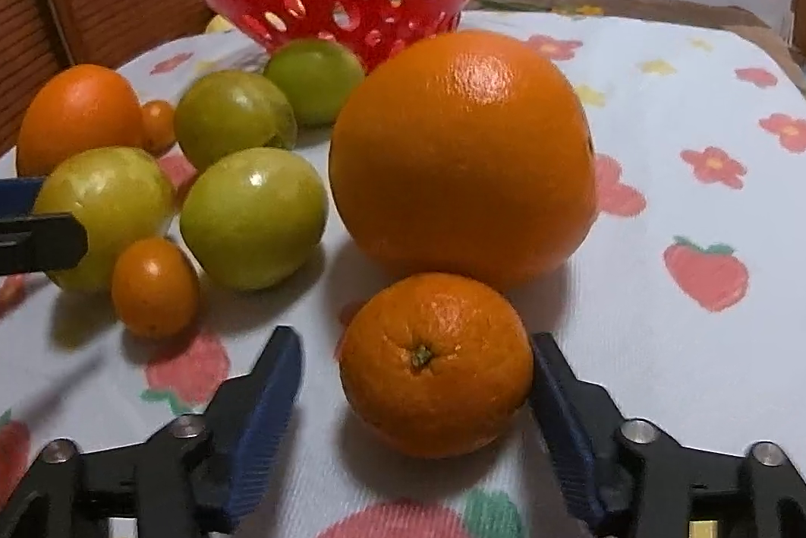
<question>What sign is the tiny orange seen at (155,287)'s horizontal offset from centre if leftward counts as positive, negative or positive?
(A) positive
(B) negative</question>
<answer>A</answer>
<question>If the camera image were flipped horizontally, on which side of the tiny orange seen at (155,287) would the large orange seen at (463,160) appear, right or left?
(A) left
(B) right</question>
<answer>A</answer>
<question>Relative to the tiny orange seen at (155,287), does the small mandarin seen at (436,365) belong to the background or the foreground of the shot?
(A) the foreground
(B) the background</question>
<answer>A</answer>
